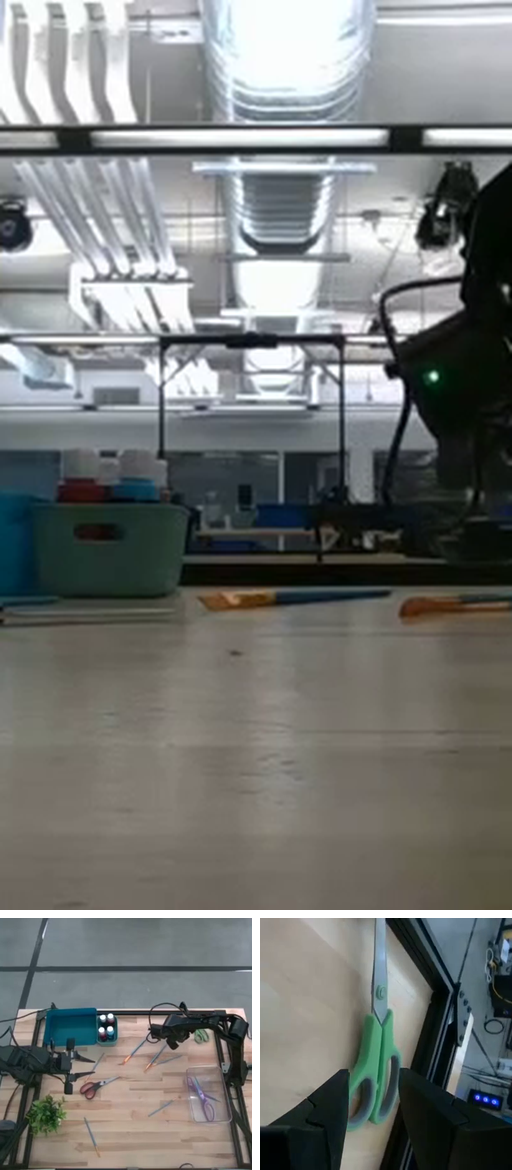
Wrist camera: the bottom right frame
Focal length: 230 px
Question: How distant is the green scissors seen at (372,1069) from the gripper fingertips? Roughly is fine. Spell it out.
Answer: six centimetres

